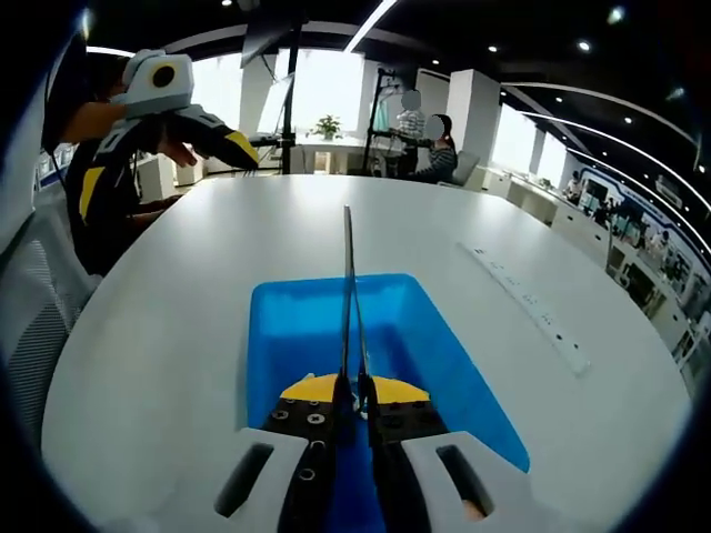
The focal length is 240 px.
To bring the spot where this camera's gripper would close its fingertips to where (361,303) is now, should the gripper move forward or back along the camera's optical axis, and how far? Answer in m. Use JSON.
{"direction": "forward", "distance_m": 0.057}

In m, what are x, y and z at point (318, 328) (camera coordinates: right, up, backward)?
(-0.031, -0.045, -0.181)

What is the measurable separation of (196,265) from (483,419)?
0.32 metres

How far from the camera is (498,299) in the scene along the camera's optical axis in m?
0.26

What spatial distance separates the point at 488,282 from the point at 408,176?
2016mm

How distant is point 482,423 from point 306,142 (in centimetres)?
244.6

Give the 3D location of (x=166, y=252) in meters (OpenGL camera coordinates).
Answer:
(-0.274, 0.027, -0.255)

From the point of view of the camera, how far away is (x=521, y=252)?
1.289ft

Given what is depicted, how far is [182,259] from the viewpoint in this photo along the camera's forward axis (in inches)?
9.82

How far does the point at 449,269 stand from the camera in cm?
30.2

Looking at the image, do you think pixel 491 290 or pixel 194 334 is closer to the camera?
pixel 194 334

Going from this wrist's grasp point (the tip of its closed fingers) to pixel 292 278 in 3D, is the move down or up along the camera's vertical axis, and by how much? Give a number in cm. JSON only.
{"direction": "up", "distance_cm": 5.5}

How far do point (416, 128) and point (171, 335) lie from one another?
2.51 m

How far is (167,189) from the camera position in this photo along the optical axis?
2.35m

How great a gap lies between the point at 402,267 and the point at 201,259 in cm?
26.0

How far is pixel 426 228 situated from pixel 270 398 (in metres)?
0.37

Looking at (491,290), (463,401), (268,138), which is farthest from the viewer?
(268,138)

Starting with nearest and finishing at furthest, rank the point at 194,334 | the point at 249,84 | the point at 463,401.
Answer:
the point at 463,401 → the point at 194,334 → the point at 249,84

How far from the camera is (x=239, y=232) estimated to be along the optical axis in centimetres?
32.3

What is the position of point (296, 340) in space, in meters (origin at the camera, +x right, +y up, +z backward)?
(-0.048, -0.054, -0.175)

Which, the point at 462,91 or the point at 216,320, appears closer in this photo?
the point at 216,320

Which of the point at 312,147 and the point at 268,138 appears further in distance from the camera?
the point at 312,147

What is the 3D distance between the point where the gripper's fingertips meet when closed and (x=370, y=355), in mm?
51

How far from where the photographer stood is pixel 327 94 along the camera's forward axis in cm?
318.0

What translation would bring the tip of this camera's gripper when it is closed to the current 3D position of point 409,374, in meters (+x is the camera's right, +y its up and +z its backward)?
(0.035, -0.016, -0.036)

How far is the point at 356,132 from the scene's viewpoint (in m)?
3.67

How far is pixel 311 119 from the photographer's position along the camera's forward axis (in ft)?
11.05
